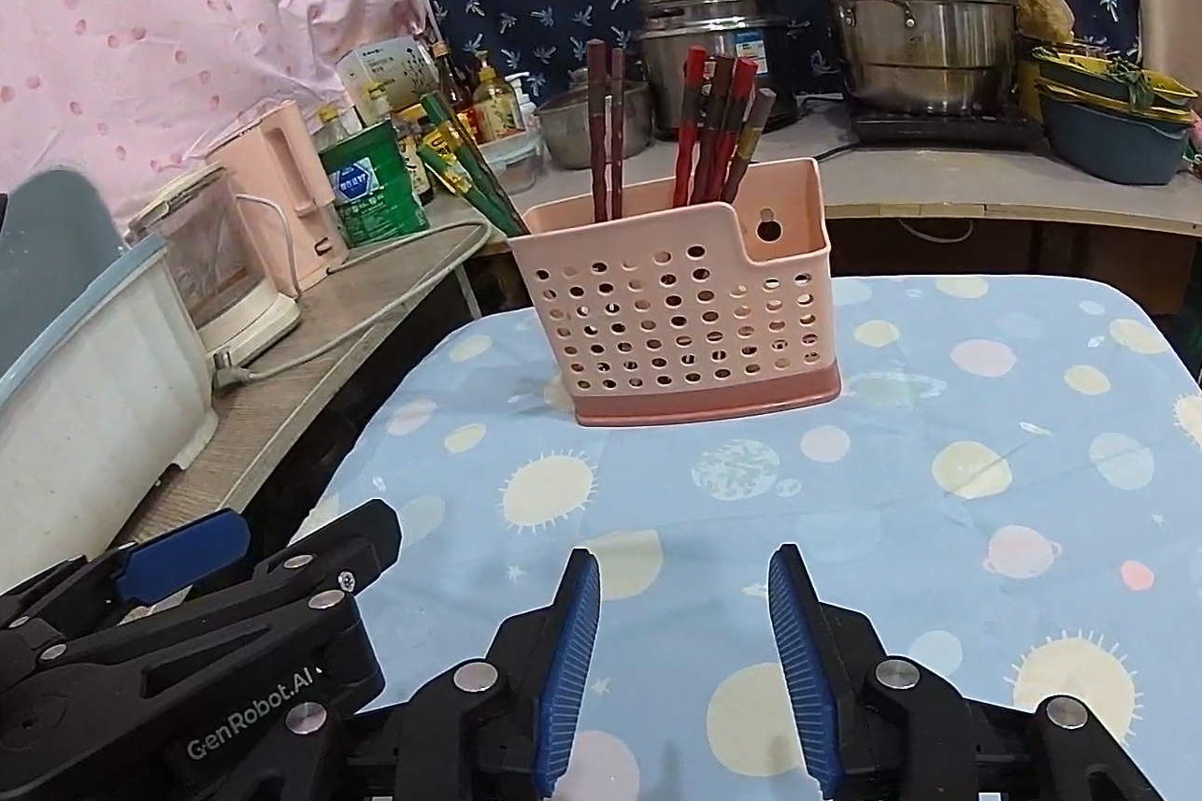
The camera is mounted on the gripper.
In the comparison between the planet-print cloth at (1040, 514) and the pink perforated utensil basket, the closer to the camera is the planet-print cloth.
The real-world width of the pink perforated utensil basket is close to 18.0 cm.
